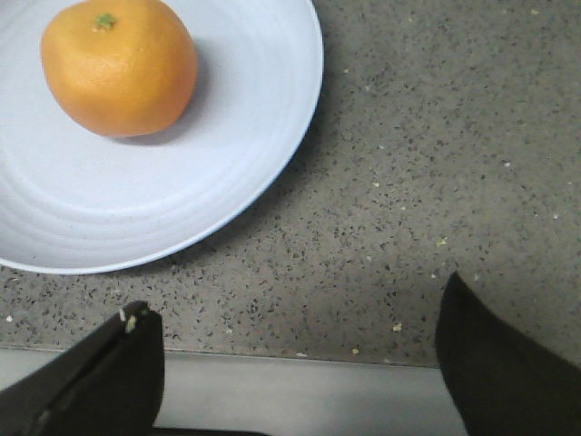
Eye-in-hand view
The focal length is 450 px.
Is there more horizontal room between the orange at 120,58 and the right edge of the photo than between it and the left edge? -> yes
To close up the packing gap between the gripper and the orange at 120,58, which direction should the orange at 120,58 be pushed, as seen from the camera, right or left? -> right
